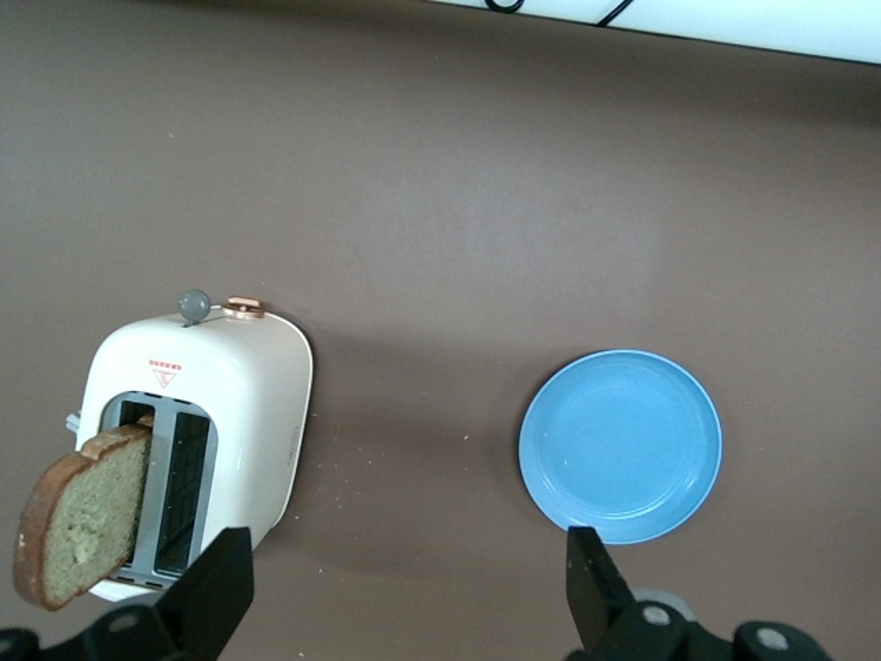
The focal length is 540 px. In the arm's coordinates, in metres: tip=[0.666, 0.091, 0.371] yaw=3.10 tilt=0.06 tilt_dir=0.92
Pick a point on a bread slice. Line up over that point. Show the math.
Bread slice: at (77, 517)
Going straight down, the gripper lands at: (447, 347)
Gap right in the picture ≈ -0.233 m
Gap up in the picture ≈ -0.074 m
Picture right, in the arm's axes = (cos(yaw), sin(yaw)) = (cos(3.10), sin(3.10)) = (-0.999, 0.042)
Picture up, in the arm's axes = (-sin(yaw), cos(yaw)) = (-0.042, -0.999)
Move = gap right · picture right + gap up · picture up = -0.233 · (-0.999, 0.042) + (-0.074) · (-0.042, -0.999) = (0.236, 0.064) m
New position = tip + move = (0.666, 0.091) + (0.236, 0.064) = (0.902, 0.155) m
Length of the move = √(0.236² + 0.064²) = 0.245 m
Already lined up (within 0.02 m)? 0.245 ≥ 0.02, so no
